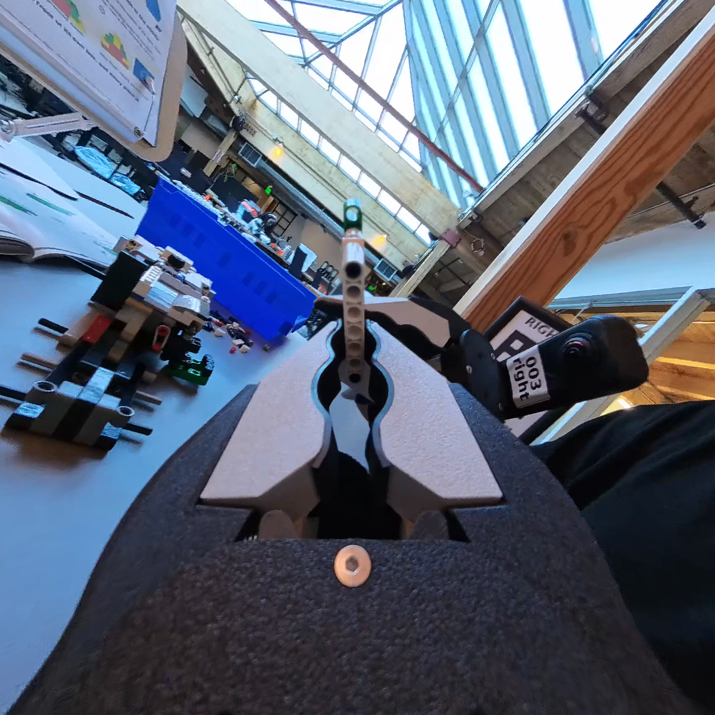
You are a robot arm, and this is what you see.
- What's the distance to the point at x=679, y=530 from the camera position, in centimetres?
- 22.6 centimetres.
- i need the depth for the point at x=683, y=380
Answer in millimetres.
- 3946 millimetres.
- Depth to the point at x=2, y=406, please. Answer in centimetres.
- 13.9 centimetres.
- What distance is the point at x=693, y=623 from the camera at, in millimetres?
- 191 millimetres.
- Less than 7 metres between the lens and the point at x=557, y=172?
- Yes.
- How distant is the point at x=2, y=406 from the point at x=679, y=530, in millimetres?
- 431 millimetres.
